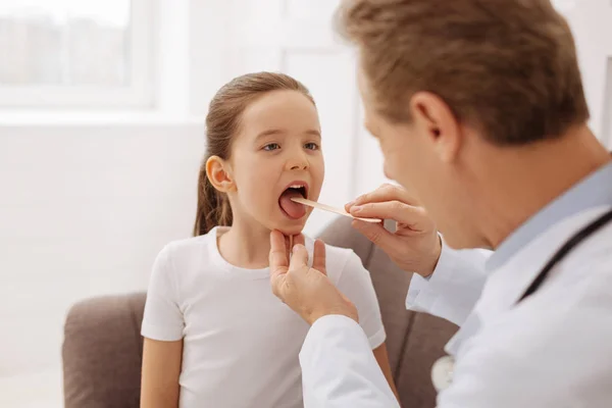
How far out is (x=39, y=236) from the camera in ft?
8.47

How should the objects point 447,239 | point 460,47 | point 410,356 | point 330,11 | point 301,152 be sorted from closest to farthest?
1. point 460,47
2. point 447,239
3. point 301,152
4. point 410,356
5. point 330,11

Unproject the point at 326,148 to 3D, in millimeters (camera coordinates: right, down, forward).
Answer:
(68, -180, 2412)

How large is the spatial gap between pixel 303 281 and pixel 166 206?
1.75m

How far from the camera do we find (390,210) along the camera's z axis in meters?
1.16

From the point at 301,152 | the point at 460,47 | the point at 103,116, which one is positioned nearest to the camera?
the point at 460,47

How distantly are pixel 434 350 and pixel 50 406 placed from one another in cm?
153

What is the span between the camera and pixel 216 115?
1.34m

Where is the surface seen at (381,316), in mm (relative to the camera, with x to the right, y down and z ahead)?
(164, 244, 1611)

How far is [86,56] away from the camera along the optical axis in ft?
9.75

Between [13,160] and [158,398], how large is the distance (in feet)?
4.75

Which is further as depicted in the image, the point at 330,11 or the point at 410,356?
the point at 330,11

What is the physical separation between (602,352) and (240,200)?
79 cm

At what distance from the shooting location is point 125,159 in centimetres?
266

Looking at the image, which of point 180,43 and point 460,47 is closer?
point 460,47

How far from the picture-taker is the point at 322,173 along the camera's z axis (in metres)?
1.29

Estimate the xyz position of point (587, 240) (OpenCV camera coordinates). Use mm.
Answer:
(262, 34, 694)

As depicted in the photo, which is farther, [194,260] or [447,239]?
[194,260]

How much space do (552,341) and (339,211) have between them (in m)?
0.50

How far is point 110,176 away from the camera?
265 cm

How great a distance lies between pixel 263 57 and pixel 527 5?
2.00m

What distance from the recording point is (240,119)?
130 centimetres

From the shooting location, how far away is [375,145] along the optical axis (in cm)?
221
